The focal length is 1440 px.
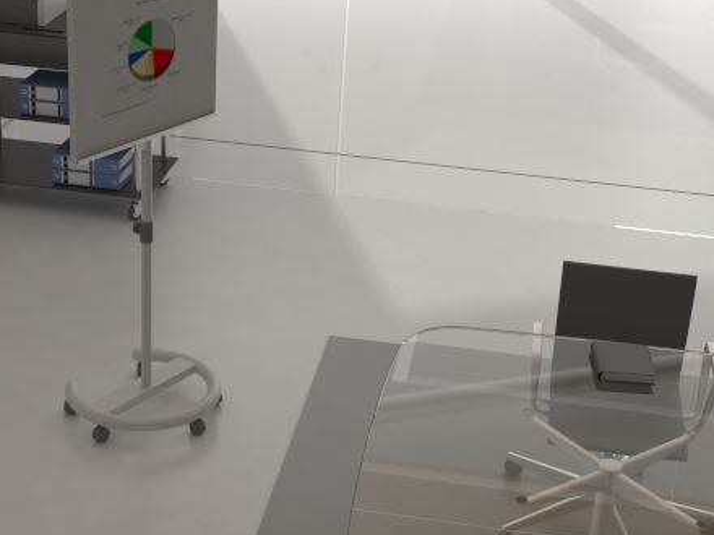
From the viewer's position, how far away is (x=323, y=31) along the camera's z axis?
681 cm

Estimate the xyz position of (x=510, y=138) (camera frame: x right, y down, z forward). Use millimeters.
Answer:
(732, -615, 6883)

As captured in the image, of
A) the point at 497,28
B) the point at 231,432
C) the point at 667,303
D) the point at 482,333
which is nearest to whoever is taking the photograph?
the point at 482,333

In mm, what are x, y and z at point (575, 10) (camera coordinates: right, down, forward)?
(996, -1173, 6593)

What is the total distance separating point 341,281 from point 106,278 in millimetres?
1005

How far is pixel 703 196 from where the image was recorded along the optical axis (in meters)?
6.86

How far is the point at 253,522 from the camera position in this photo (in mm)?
4538

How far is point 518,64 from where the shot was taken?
6732 mm

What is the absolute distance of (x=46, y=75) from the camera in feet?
21.8

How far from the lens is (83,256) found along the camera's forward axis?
6282 millimetres

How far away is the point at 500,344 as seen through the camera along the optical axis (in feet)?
13.7

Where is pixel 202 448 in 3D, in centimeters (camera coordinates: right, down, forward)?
(-53, 62, 492)

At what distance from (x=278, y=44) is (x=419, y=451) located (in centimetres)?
362

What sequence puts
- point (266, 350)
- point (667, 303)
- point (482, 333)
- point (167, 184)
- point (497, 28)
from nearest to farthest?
point (482, 333)
point (667, 303)
point (266, 350)
point (497, 28)
point (167, 184)

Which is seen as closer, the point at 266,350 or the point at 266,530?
the point at 266,530

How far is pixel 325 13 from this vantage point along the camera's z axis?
6.77 meters

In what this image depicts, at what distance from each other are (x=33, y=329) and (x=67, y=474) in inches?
41.5

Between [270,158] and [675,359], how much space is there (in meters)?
3.33

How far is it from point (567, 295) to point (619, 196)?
8.03ft

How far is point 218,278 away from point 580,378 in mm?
2481

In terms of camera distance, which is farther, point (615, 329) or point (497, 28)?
point (497, 28)

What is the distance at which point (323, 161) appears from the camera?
7.07 metres

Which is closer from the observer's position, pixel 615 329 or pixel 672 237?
pixel 615 329
